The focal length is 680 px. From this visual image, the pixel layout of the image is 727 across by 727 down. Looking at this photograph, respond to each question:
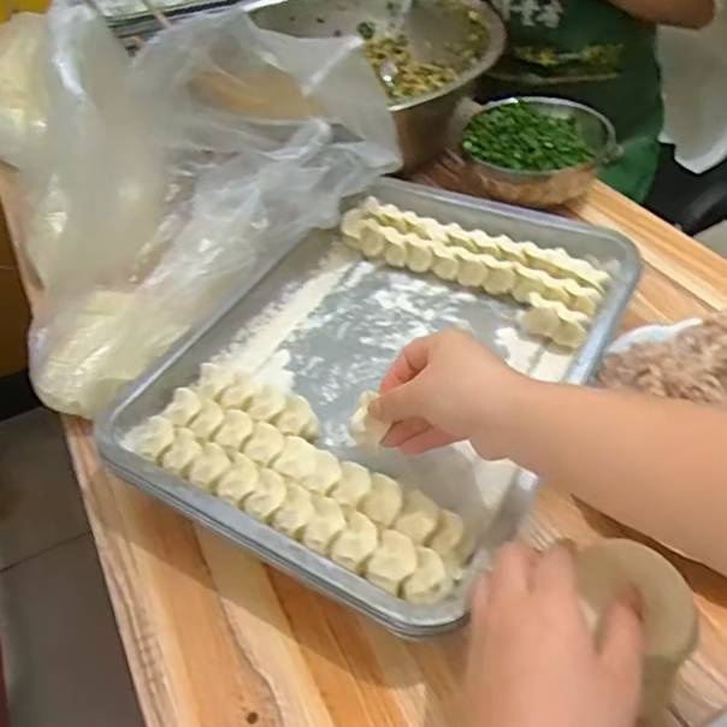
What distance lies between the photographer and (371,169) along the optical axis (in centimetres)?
59.7

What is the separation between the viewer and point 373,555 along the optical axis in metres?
0.422

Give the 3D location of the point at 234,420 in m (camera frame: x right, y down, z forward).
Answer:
(-0.095, 0.042, 0.502)

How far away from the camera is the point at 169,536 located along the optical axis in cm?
49.1

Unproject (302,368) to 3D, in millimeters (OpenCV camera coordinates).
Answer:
(-50, 4, 561)

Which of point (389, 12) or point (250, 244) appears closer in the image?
point (250, 244)

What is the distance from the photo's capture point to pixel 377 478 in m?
0.451

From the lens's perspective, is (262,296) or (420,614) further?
(262,296)

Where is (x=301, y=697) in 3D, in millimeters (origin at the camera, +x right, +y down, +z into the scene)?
(-37, 198, 404)

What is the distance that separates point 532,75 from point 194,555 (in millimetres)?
852

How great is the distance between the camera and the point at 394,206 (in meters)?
0.655

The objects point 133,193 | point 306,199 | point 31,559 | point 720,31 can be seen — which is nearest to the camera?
point 306,199

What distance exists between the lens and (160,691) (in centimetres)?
41.3

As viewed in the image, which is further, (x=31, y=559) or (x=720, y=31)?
(x=31, y=559)

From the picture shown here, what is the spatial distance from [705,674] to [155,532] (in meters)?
0.368

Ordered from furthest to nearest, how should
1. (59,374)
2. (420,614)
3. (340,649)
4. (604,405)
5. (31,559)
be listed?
(31,559), (59,374), (340,649), (420,614), (604,405)

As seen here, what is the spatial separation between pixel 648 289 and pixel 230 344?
14.93 inches

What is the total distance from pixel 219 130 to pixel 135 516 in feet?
1.197

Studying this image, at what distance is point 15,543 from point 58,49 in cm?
114.2

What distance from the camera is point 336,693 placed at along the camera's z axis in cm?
40.4

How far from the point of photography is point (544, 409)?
340 mm

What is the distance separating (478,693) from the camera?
30.5cm

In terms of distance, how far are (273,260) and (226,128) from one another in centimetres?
14.9
